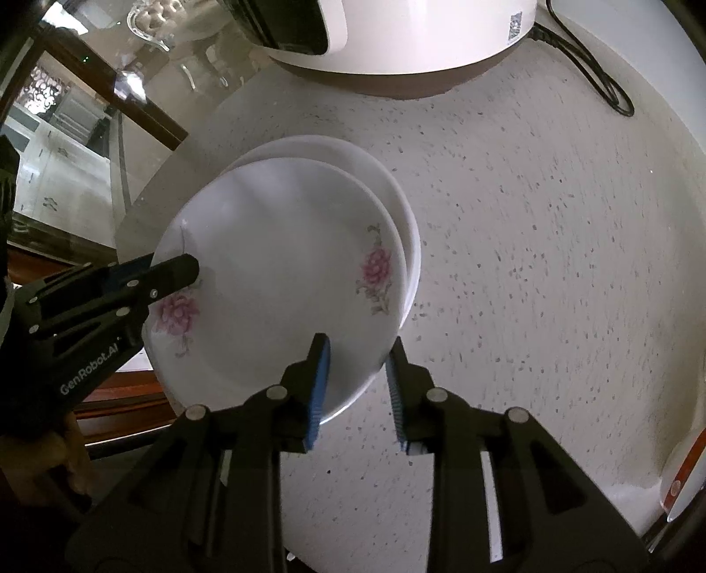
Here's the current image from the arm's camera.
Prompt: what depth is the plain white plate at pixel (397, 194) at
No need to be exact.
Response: 14 centimeters

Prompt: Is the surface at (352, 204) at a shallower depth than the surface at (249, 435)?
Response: no

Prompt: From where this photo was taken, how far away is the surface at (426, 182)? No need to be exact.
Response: 16 centimeters

